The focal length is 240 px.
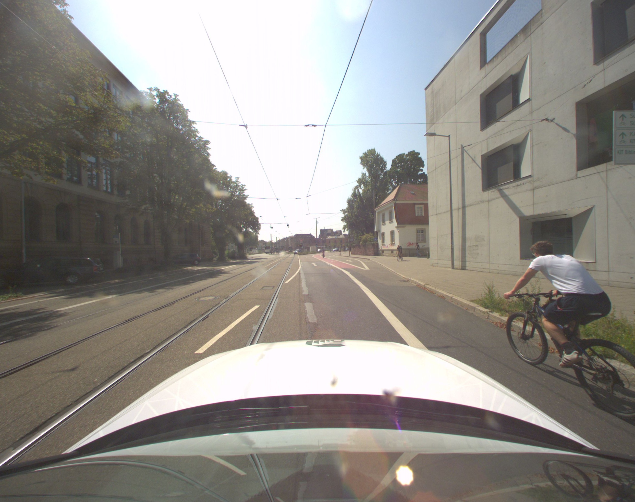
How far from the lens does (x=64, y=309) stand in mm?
6729

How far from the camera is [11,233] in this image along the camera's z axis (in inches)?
587

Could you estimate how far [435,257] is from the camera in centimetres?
1776

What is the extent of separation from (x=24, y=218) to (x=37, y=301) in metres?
12.0

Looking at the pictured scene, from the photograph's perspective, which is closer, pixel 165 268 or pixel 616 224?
pixel 616 224

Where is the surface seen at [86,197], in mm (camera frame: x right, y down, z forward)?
(-19987, -4381, 20185)

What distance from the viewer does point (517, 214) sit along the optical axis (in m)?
11.0

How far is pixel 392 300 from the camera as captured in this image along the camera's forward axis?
7113mm

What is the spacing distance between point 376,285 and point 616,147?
25.2 ft

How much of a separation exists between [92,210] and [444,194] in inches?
1135

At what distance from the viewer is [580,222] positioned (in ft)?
28.8

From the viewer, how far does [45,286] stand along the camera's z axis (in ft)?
39.4

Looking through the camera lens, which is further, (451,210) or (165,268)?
(165,268)

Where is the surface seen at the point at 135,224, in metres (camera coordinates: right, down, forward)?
(-20.96, -2.79, 26.72)

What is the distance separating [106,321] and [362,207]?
5056 cm

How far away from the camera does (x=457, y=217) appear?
49.6 ft

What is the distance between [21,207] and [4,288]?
7.55 m

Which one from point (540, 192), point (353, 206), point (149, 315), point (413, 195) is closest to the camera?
point (149, 315)

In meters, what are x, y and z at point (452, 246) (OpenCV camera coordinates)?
(8.30, -0.20, 15.13)

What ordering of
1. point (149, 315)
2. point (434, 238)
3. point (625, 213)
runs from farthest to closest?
point (434, 238)
point (625, 213)
point (149, 315)

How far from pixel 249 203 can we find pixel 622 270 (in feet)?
132

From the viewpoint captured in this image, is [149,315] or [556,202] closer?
[149,315]

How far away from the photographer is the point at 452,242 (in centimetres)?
1513
